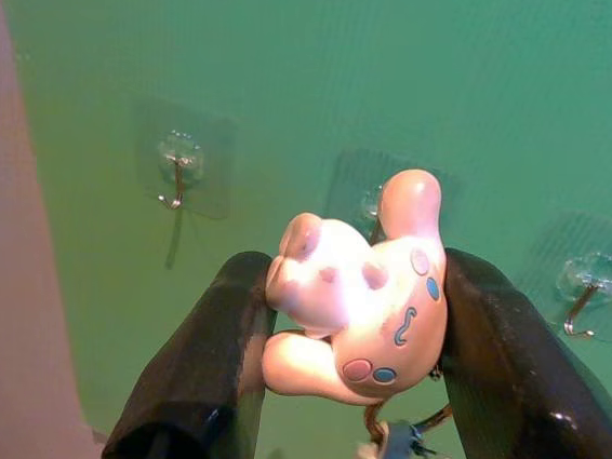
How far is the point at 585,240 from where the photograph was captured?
180 millimetres

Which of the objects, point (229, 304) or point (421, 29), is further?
point (421, 29)

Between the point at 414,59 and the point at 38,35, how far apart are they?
7.10 inches

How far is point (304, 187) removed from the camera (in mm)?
211

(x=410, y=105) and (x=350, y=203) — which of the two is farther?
(x=350, y=203)

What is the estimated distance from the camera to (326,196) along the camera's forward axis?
20.9 cm

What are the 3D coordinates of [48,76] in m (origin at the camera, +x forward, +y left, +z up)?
(0.227, 0.131, 0.078)

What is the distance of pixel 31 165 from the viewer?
26.7 centimetres

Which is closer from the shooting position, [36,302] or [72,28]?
[72,28]

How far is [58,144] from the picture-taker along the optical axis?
0.25 m

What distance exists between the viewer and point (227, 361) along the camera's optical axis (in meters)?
0.07

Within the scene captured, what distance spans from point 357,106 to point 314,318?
0.12 meters

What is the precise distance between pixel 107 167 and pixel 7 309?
0.22m

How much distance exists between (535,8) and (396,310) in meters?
0.13

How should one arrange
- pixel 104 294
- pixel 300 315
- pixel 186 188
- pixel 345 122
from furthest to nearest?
pixel 104 294, pixel 186 188, pixel 345 122, pixel 300 315

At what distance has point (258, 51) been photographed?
0.611ft

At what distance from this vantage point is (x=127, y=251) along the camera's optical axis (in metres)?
0.27

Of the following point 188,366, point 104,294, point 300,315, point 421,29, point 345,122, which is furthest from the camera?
point 104,294

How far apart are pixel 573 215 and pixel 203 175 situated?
169 millimetres

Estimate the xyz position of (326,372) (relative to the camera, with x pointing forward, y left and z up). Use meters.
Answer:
(0.084, -0.004, -0.027)

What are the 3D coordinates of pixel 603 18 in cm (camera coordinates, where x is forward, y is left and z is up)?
(14.4, -9.9, 7.0)

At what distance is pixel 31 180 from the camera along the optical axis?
0.27m

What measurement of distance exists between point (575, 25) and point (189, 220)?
193 millimetres
